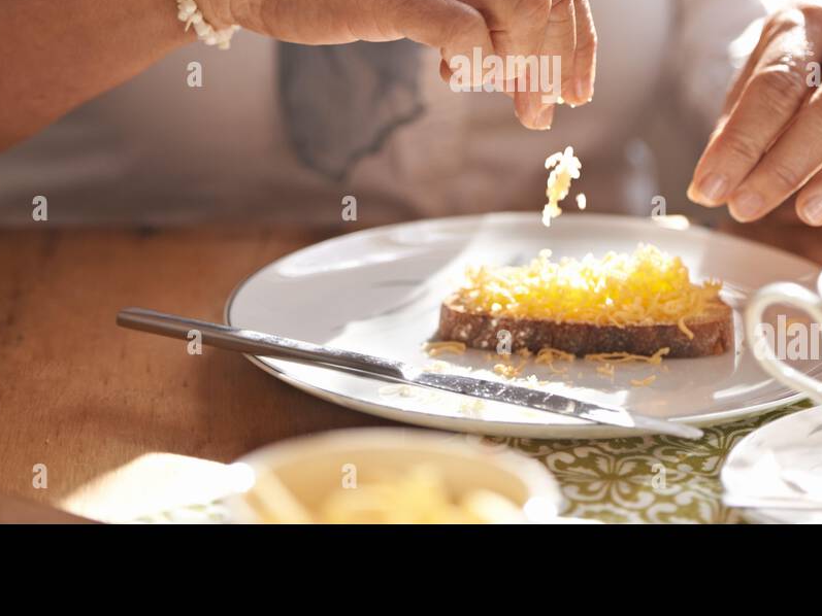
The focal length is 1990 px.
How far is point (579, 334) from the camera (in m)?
0.837
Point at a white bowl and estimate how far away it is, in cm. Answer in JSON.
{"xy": [398, 456], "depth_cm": 63.3}
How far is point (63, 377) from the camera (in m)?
0.826
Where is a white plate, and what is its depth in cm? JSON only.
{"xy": [434, 262], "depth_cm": 96.9}
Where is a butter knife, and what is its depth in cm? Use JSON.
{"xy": [397, 373], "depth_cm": 77.0}
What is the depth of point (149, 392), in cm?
80.6
